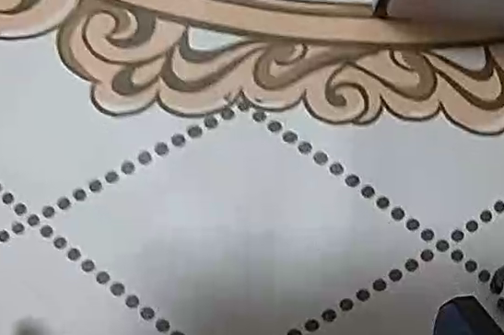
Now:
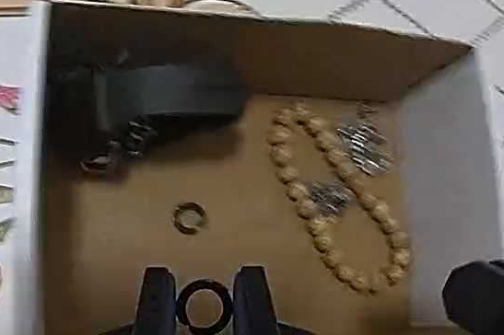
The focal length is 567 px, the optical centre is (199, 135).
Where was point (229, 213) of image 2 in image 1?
out of view
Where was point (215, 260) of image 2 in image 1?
out of view
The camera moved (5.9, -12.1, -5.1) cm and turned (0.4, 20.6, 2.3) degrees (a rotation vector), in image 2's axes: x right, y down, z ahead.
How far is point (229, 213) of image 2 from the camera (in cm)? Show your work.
Match in image 1: out of view, so can't triangulate
Depth ~ 24.3 cm
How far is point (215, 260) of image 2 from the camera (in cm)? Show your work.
Match in image 1: out of view, so can't triangulate
Depth ~ 23.6 cm
